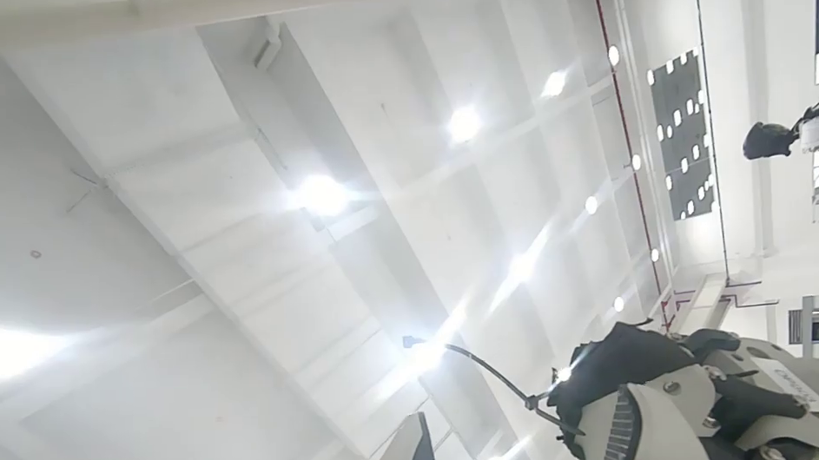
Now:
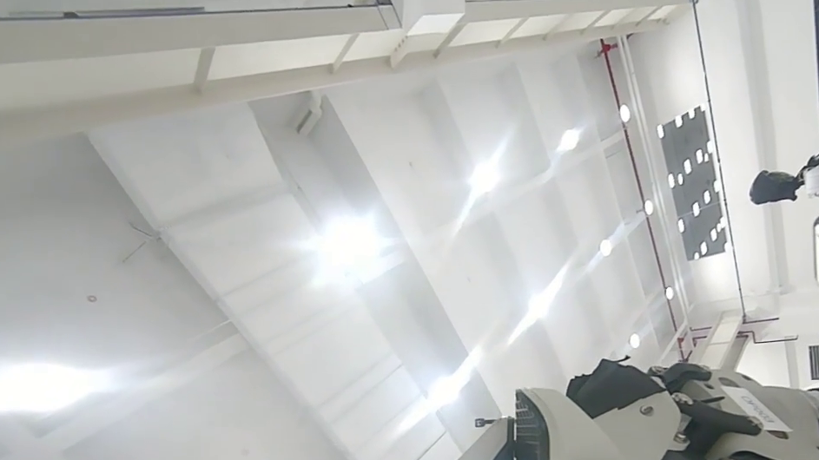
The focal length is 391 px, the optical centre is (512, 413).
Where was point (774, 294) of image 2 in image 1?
[758, 257]
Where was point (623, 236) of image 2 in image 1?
[609, 193]
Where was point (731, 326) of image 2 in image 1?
[715, 290]
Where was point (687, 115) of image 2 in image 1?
[679, 60]
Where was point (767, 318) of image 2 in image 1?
[750, 282]
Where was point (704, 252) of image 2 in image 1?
[691, 211]
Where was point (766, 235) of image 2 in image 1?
[753, 195]
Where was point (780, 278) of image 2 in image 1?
[765, 240]
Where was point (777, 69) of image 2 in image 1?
[775, 10]
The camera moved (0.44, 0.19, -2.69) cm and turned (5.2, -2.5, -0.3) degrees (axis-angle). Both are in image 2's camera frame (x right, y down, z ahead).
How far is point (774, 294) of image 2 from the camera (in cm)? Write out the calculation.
In image 1: (758, 257)
Lens distortion: small
Corrected for the turn = (758, 257) rotated by (-5.2, 2.5, 0.3) degrees = (775, 294)
Parallax in x = 775 - 774 = 1 px, too small to triangulate
Depth ≈ 642.7 cm
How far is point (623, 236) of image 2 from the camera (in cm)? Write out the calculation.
In image 1: (609, 193)
Lens distortion: small
Corrected for the turn = (609, 193) rotated by (-5.2, 2.5, 0.3) degrees = (624, 236)
Parallax in x = 624 - 623 = 1 px, too small to triangulate
Depth ≈ 641.0 cm
